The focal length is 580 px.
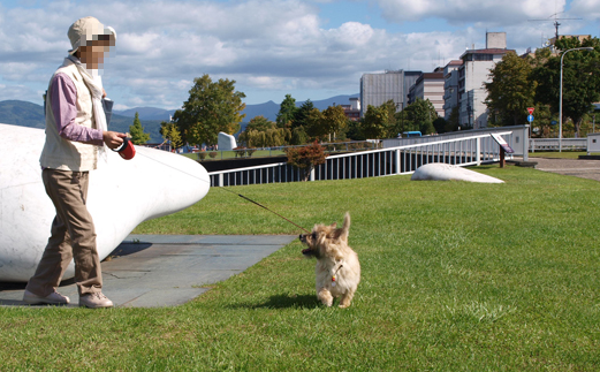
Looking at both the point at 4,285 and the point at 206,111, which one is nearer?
the point at 4,285

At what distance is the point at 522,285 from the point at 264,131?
7080cm

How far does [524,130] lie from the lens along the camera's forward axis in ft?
77.9

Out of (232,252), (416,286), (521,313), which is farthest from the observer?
(232,252)

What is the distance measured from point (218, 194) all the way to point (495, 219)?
875 cm

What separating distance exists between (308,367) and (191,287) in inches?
97.4

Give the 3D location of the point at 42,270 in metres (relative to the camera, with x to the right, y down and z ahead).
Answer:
(-2.22, 0.72, 4.88)

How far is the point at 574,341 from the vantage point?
12.2 ft

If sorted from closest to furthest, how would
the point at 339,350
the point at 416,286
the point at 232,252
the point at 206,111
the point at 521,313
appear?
the point at 339,350, the point at 521,313, the point at 416,286, the point at 232,252, the point at 206,111

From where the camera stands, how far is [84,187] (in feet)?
15.9

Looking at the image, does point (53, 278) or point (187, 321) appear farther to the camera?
point (53, 278)

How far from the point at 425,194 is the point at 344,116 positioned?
6298 cm

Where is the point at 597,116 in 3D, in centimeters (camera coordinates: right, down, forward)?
(3884, -907, 7761)

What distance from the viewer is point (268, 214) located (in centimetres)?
1112

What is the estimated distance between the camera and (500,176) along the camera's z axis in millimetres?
18293

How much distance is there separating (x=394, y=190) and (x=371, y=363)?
12.0 meters

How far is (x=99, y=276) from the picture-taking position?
471 centimetres

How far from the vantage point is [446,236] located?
787cm

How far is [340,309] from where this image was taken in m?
4.43

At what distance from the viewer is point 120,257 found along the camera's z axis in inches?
288

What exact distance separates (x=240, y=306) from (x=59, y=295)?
1673 millimetres

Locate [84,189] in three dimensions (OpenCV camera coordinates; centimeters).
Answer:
(-184, 3, 484)

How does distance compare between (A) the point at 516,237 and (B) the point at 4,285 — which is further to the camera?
(A) the point at 516,237
